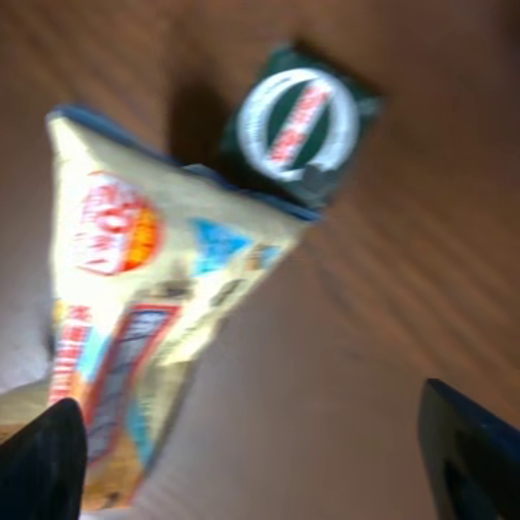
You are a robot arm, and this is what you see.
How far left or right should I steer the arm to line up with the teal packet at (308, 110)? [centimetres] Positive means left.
-3.4
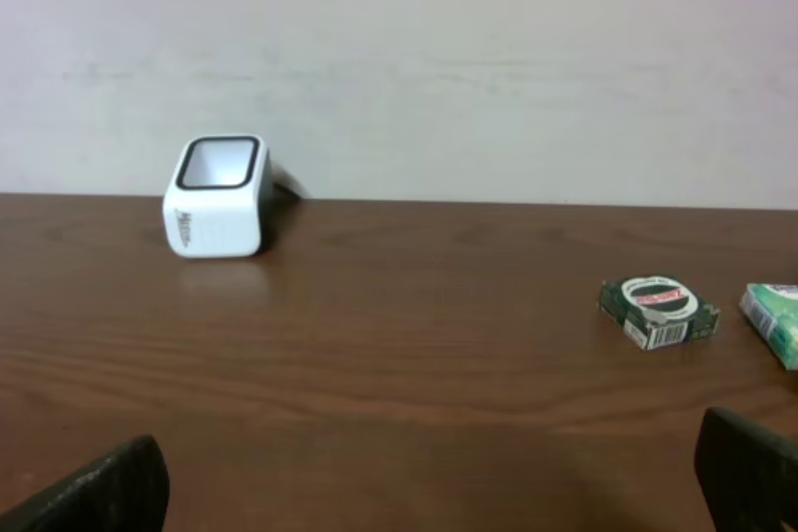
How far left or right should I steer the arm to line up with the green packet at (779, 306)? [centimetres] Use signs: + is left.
-26.4
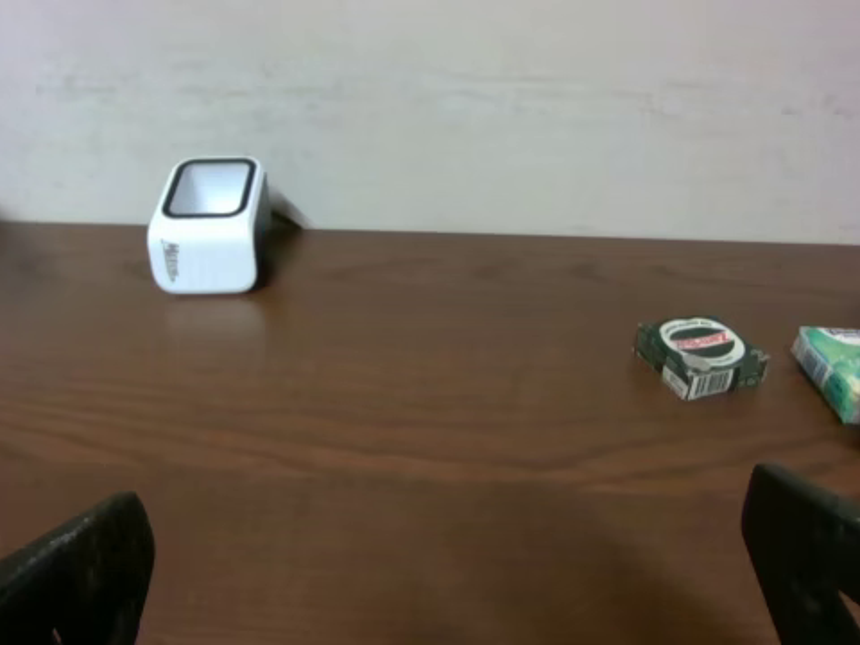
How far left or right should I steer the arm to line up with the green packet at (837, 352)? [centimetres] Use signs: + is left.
-26.4
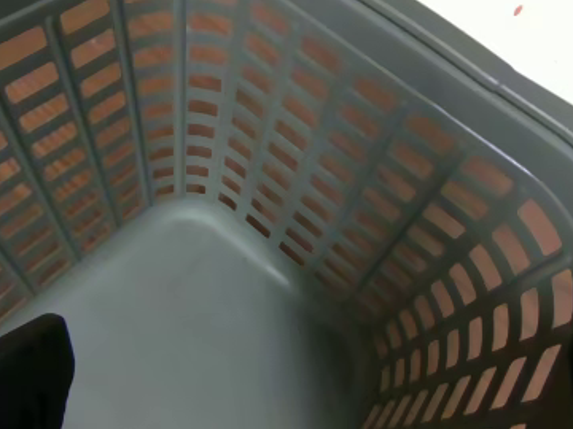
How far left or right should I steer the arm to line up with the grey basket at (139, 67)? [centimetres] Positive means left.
9.8
